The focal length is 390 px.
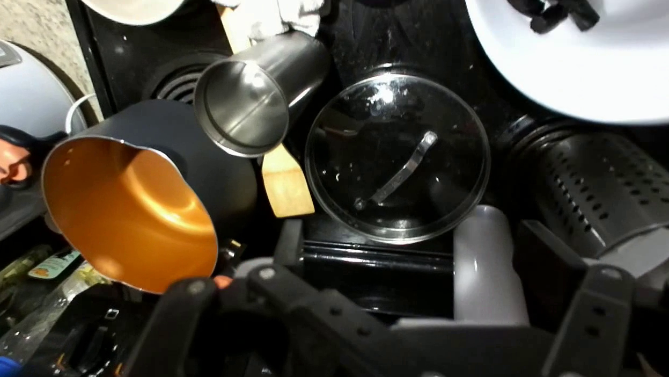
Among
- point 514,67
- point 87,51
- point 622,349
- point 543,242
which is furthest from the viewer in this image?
point 87,51

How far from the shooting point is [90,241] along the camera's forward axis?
52.0cm

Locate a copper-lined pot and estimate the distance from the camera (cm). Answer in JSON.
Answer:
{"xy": [126, 221], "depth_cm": 57.5}

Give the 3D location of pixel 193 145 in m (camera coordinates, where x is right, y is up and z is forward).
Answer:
(-0.157, 0.047, 0.437)

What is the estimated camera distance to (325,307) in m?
0.092

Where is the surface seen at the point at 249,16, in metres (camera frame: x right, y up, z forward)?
(-0.082, 0.166, 0.382)

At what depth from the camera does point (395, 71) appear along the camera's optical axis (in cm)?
45.0

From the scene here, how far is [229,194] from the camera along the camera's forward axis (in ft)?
1.523

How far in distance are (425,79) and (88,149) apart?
0.420m

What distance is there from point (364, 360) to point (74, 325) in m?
0.533

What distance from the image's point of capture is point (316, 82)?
0.422 m

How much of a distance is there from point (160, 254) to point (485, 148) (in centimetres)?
46.8

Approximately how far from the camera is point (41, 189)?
0.467 m

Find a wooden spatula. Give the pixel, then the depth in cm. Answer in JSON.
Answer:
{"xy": [287, 189], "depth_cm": 53.8}

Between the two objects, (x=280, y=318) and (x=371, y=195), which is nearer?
(x=280, y=318)

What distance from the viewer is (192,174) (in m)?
0.413

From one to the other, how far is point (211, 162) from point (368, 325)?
1.298ft

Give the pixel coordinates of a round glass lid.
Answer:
(398, 157)

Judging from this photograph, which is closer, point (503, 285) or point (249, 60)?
point (249, 60)

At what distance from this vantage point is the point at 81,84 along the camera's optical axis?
58.8cm
